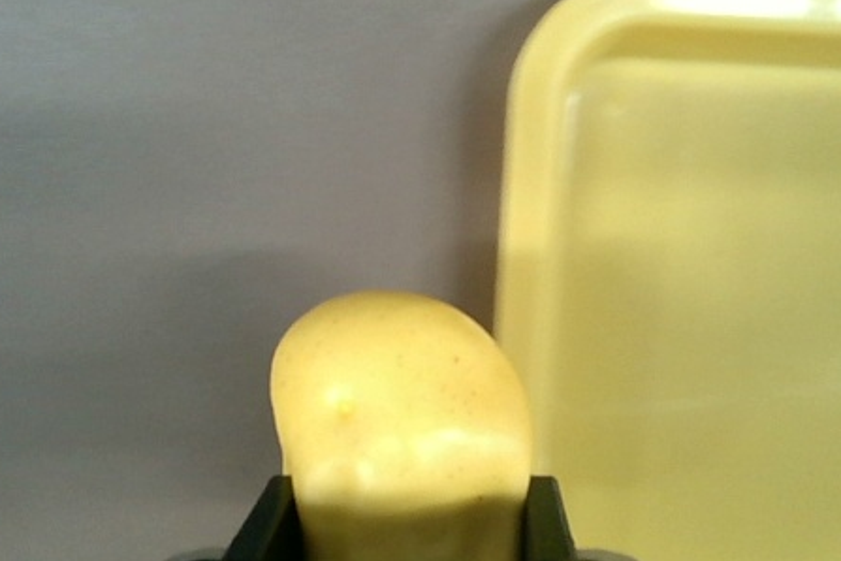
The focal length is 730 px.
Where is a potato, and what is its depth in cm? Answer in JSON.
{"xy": [397, 473], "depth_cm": 14.2}
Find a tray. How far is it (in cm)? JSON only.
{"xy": [793, 341], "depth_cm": 26.0}
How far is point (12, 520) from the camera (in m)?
0.269
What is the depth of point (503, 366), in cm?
16.4
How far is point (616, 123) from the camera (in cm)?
23.5
